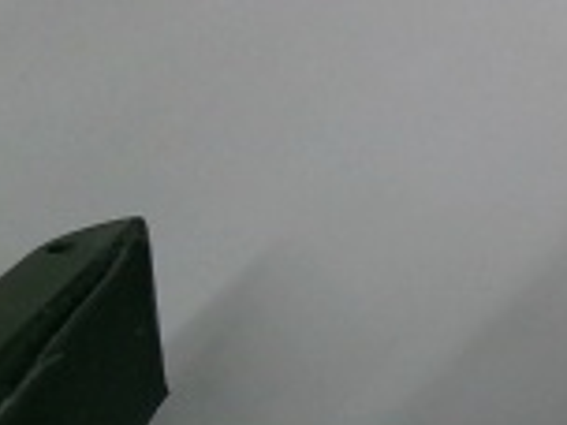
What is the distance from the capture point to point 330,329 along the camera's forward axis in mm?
130

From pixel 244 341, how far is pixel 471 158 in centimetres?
4.9

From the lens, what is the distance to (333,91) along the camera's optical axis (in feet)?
0.47

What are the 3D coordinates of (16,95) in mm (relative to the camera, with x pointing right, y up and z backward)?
(-45, 20, -149)

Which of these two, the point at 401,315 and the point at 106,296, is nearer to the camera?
the point at 106,296

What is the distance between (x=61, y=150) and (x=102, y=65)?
0.02 metres

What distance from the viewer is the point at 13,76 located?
0.15 m

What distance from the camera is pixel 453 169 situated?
13.7 cm

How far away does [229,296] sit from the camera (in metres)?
0.13

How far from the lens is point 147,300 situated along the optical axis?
96mm

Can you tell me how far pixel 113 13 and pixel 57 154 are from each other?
29 mm

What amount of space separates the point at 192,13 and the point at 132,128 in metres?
0.03

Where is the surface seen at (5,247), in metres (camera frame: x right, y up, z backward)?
(-0.044, -0.006, -0.140)

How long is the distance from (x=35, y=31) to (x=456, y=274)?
86 mm

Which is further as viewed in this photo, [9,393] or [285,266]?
[285,266]

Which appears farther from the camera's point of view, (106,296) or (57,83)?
(57,83)

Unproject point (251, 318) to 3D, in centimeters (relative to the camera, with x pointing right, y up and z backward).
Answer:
(-0.5, -1.7, -13.1)

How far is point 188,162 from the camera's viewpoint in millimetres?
142

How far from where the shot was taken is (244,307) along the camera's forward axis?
13.2 cm

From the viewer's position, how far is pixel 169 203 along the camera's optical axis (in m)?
0.14
